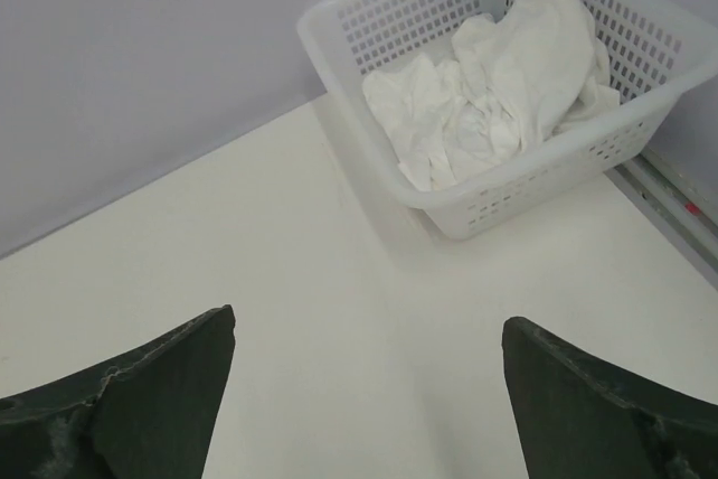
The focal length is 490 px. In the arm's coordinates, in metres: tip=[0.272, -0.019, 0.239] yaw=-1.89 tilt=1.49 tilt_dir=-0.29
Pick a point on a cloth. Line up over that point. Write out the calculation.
Cloth: pixel (465, 111)
Where the gripper would land: (480, 475)
Error right in the picture: about 0.030 m (as if seen from straight overhead; perspective puts the point's pixel left of the landing spot)
Error up in the picture: about 0.327 m
Picture right, in the arm's axes = (cos(yaw), sin(yaw)) = (cos(-1.89), sin(-1.89)) = (-0.314, -0.949)
Picture up, in the arm's axes = (-sin(yaw), cos(yaw)) = (0.949, -0.314)
Move = error right * picture right + error up * picture up = 0.030 * (-0.314, -0.949) + 0.327 * (0.949, -0.314) = (0.301, -0.131) m
Goal = tip + move = (0.272, -0.019) + (0.301, -0.131) = (0.573, -0.150) m
Distance to move = sqrt(0.301^2 + (-0.131)^2) = 0.328 m
Lined up before the move (within 0.02 m)? 0.328 >= 0.02, so no
